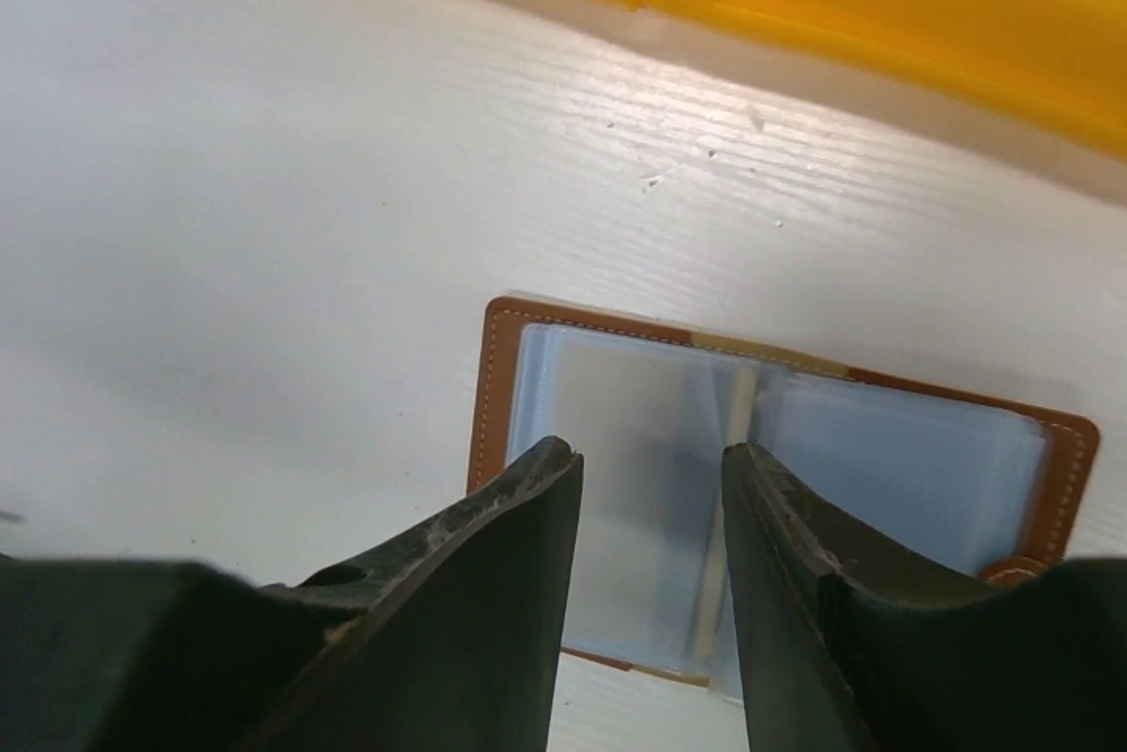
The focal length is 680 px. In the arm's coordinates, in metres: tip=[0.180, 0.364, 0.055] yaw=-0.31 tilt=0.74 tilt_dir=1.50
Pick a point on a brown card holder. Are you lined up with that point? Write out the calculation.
Brown card holder: at (515, 313)
Spot straight below the gripper: (682, 416)
Error right in the picture ~ -0.050 m
Error up in the picture ~ 0.028 m
Picture right, in the arm's axes = (cos(yaw), sin(yaw)) = (cos(-0.31), sin(-0.31)) = (0.952, -0.305)
Picture up, in the arm's axes = (-sin(yaw), cos(yaw)) = (0.305, 0.952)
Move = error right * picture right + error up * picture up = -0.050 * (0.952, -0.305) + 0.028 * (0.305, 0.952) = (-0.039, 0.042) m
Goal = tip + move = (0.180, 0.364) + (-0.039, 0.042) = (0.141, 0.406) m
Distance to move = sqrt((-0.039)**2 + 0.042**2) = 0.057 m
Lined up (within 0.02 m)? 0.057 >= 0.02, so no
